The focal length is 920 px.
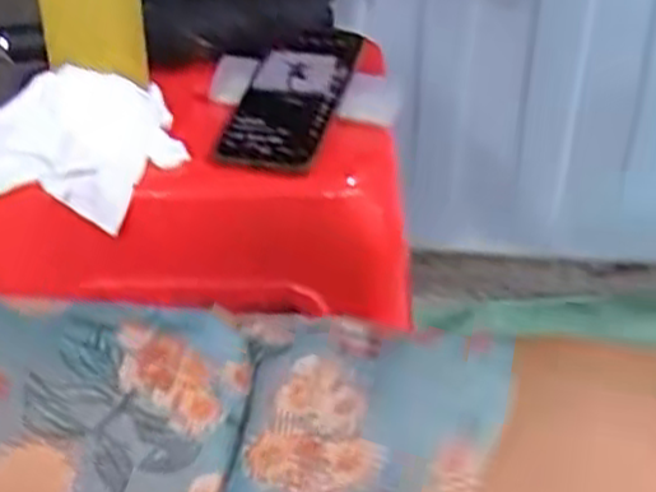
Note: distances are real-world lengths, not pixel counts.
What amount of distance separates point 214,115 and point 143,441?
21.10 inches

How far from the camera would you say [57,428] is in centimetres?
18.8

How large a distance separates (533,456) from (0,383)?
4.36 inches

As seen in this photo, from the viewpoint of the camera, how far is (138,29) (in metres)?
0.67

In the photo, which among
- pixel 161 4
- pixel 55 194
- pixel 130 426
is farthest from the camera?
pixel 161 4

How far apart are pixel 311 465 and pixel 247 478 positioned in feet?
0.04

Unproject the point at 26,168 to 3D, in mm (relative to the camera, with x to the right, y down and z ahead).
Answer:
(-203, -52, 614)

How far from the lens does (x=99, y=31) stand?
66.1cm

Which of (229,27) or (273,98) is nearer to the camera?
(273,98)

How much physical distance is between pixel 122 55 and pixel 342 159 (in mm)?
178

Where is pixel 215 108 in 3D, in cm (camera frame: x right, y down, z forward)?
(-8.6, -10.5, 70.7)

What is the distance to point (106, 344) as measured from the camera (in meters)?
0.20

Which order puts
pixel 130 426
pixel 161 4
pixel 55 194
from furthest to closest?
pixel 161 4, pixel 55 194, pixel 130 426

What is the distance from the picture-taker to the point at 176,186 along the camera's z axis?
0.63m

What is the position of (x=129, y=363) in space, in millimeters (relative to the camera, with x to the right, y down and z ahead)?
(-43, 26, 200)

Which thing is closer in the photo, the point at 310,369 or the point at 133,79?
the point at 310,369

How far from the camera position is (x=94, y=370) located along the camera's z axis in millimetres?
197

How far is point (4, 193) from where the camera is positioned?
0.61 meters

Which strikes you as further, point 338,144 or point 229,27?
point 229,27

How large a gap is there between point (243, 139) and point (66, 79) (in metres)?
0.13

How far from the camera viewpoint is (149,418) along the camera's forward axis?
193 mm

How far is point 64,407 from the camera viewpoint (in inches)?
7.45

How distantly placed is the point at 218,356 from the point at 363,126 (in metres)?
0.47
